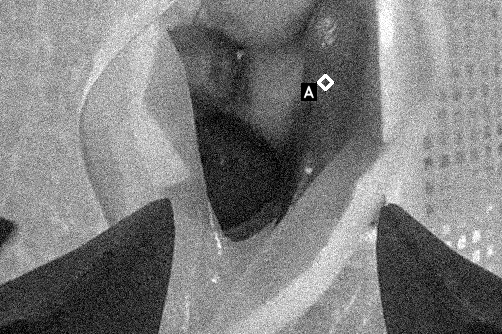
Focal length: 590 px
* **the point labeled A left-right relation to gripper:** Right.
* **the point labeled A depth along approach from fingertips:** 14.0 cm.
